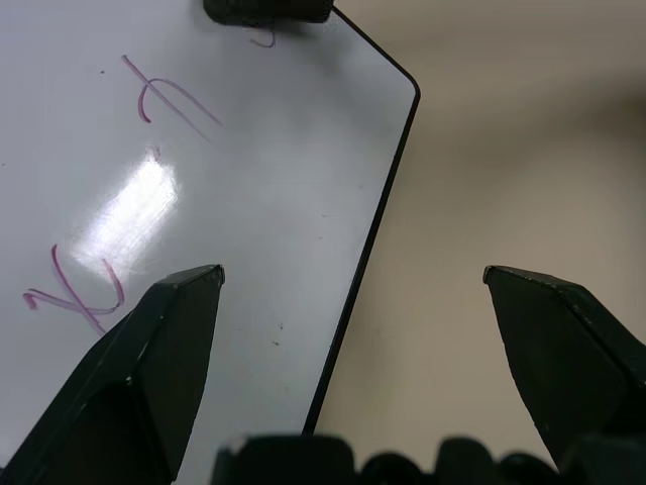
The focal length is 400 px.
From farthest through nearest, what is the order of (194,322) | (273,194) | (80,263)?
(273,194) → (80,263) → (194,322)

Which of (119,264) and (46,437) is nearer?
(46,437)

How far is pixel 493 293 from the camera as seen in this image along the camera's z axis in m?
0.10

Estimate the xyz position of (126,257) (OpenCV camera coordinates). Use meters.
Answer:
(-0.066, 0.005, 0.134)

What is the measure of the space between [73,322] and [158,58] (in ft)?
0.36

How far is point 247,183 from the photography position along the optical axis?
17.0cm

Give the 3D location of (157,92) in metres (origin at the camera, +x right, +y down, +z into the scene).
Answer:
(-0.066, -0.061, 0.159)

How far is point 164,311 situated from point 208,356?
0.091ft

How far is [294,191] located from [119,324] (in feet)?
0.40

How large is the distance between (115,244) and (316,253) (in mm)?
80

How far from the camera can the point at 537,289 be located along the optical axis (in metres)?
0.08

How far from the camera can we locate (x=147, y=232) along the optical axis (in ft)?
0.46

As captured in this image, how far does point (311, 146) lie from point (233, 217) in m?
0.06

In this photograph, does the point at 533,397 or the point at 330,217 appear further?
the point at 330,217

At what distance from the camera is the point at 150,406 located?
6.1 centimetres

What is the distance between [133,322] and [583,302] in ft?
0.26

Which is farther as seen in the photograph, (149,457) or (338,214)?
(338,214)

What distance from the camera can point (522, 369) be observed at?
8.6 cm

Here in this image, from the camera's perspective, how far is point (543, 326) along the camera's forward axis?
0.256ft

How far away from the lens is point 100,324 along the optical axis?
0.406 ft

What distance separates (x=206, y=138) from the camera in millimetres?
165

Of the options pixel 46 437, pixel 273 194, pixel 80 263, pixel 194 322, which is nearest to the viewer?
pixel 46 437

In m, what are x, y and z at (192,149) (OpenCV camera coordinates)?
(-0.053, -0.038, 0.160)
